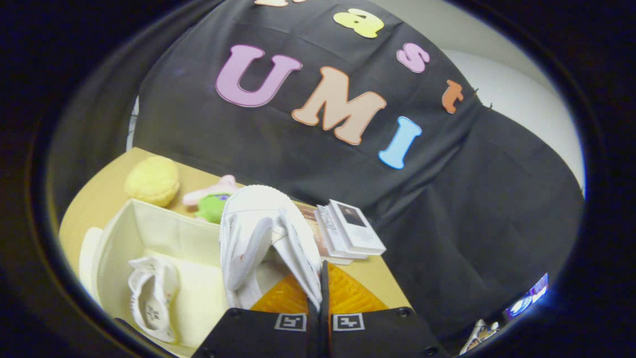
pink-and-green soft toy position in the image - (212, 200)
estimated 3D distance, point (215, 86) to point (320, 76) - 43.6 cm.
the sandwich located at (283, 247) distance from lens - No sandwich visible.
